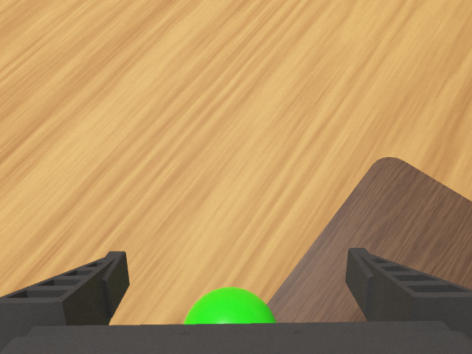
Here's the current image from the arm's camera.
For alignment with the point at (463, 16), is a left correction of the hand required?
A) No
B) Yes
A

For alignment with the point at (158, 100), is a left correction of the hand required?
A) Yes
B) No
A

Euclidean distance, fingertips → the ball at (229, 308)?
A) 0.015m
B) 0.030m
B

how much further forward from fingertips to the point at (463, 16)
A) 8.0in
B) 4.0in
A

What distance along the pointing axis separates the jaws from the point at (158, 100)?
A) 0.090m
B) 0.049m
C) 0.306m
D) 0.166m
D

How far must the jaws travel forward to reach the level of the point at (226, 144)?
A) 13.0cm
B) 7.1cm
A

